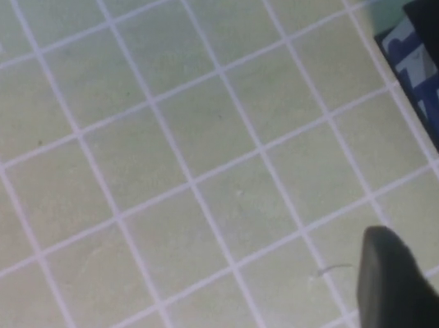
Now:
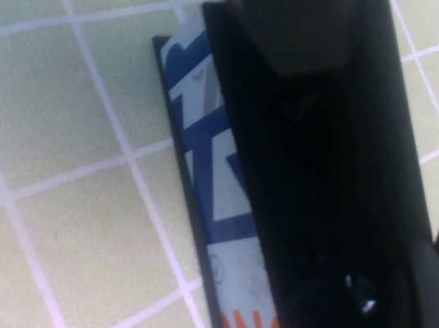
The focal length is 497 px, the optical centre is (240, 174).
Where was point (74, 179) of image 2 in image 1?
[359, 103]
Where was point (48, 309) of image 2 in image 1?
[355, 174]
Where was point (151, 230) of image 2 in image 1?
[407, 129]
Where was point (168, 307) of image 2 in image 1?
[422, 174]
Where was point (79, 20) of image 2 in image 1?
[350, 6]
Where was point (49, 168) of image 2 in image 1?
[345, 98]
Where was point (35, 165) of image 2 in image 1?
[338, 97]
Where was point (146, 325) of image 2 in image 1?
[410, 184]
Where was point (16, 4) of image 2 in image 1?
[315, 5]
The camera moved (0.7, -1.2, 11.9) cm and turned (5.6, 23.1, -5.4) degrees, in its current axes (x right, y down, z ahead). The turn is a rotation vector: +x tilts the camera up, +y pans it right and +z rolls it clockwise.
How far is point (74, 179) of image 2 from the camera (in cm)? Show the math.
Match in image 1: (359, 103)
Lens distortion: small
With the camera's turn undone = (359, 103) rotated by (-5.6, -23.1, 5.4) degrees = (159, 155)
Parallax in x = 159 − 74 = 85 px
Pixels from centre = 159 − 240 = -81 px
Depth = (focal length × move right − pixels from centre × move ahead) ÷ parallax = (497 × 0.7 − (-81) × 11.9) ÷ 85 = (347.9 − (-963.9)) ÷ 85 = 1311.8 ÷ 85 = 15.4 cm
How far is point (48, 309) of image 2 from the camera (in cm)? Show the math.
Match in image 1: (355, 174)
Lens distortion: small
With the camera's turn undone = (355, 174) rotated by (-5.6, -23.1, 5.4) degrees = (149, 224)
Parallax in x = 149 − 48 = 101 px
Pixels from centre = 149 − 240 = -91 px
Depth = (focal length × move right − pixels from centre × move ahead) ÷ parallax = (497 × 0.7 − (-91) × 11.9) ÷ 101 = (347.9 − (-1082.9)) ÷ 101 = 1430.8 ÷ 101 = 14.2 cm
